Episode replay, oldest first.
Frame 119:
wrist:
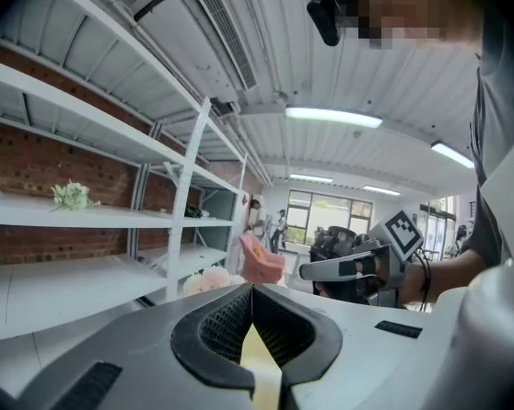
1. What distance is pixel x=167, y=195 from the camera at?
4.7 feet, roughly.
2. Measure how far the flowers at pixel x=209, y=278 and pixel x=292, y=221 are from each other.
Around 18.6 feet, point to point.
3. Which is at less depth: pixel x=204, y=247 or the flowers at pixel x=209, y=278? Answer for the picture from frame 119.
The closer one is the flowers at pixel x=209, y=278.
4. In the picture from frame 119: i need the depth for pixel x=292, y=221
Its depth is about 18.6 feet.
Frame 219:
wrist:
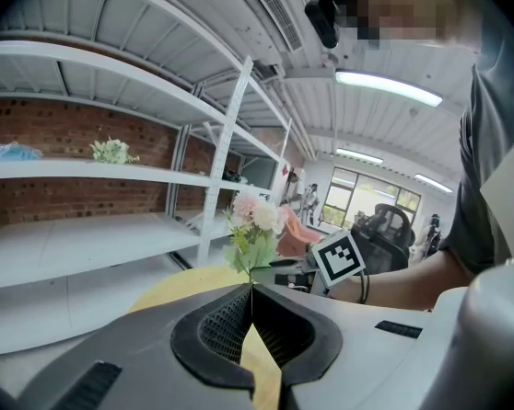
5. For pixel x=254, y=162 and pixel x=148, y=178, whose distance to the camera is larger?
Pixel x=254, y=162 sits farther back.
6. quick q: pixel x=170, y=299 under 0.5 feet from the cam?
no
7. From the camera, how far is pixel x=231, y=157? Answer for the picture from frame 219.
The camera is 6.2 feet from pixel x=231, y=157.
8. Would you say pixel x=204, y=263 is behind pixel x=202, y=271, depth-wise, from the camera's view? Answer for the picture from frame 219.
yes
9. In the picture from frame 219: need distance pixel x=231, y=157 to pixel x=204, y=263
4.7 feet or so.
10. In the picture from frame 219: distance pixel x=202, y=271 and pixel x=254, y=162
That's roughly 5.7 feet.
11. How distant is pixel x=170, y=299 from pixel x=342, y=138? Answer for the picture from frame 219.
Estimated: 13.4 feet.
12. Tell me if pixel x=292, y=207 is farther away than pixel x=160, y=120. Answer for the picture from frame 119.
yes
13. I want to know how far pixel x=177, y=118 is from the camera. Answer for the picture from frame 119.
Looks like 3.5 feet.
